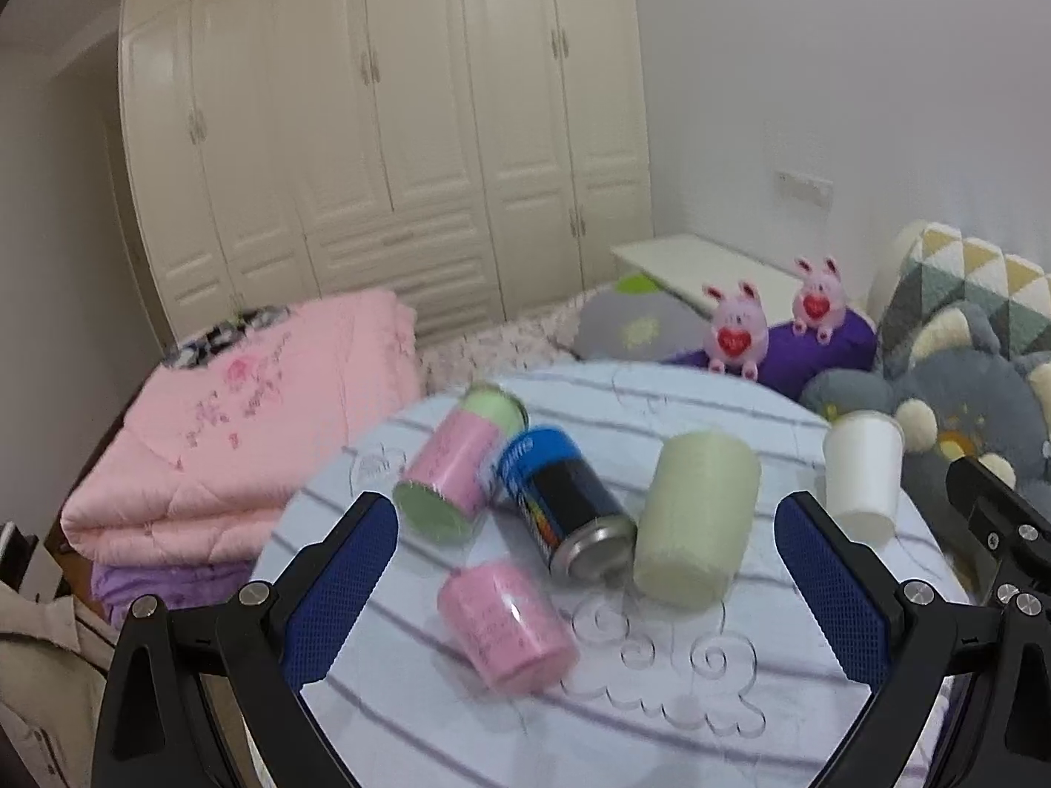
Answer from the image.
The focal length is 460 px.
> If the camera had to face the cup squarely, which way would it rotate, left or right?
Right.
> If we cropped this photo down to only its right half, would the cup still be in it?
Yes.
